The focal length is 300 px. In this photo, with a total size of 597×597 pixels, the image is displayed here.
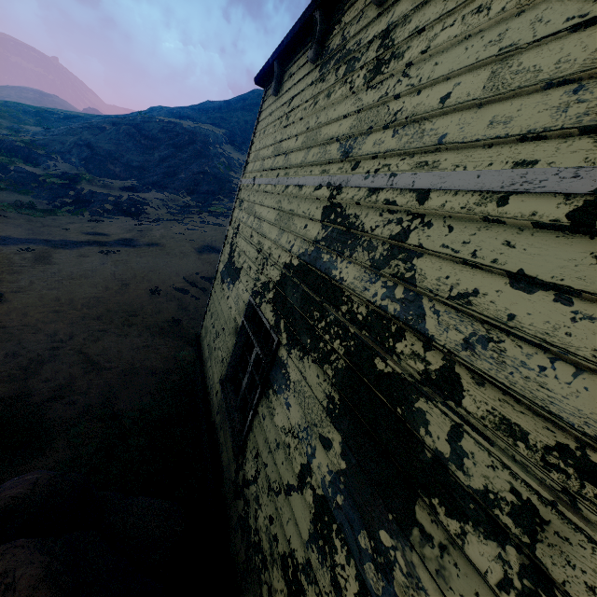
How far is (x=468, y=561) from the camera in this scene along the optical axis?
1178 mm

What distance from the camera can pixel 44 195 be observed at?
20688 mm

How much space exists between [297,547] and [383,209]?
8.26 feet

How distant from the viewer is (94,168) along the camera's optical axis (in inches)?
1086

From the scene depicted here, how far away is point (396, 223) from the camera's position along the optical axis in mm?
1921

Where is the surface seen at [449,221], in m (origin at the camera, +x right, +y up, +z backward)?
(0.79, 0.41, -1.57)

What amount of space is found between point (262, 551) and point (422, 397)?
7.49 ft

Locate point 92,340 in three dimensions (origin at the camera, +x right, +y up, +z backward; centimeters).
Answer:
(-547, -110, -794)

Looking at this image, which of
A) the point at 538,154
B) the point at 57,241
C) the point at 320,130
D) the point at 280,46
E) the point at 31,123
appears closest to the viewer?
the point at 538,154

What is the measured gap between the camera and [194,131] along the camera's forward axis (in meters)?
30.3

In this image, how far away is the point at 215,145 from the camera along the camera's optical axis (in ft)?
102

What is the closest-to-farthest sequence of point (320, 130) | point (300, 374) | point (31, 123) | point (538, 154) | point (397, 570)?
point (538, 154) → point (397, 570) → point (300, 374) → point (320, 130) → point (31, 123)

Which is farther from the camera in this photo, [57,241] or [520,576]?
[57,241]

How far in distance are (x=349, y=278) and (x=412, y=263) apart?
1.97 ft

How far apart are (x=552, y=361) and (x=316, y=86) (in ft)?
13.0

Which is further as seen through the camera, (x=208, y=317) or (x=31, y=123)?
(x=31, y=123)

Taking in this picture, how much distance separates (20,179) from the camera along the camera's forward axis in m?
21.7

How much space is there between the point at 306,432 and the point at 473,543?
1.37 m

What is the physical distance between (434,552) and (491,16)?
8.66 ft

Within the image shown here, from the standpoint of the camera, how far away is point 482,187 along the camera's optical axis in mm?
1420

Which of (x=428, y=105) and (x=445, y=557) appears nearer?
(x=445, y=557)

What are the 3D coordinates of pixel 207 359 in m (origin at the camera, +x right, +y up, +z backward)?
(-1.92, -1.29, -6.29)

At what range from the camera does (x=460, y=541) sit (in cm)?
120
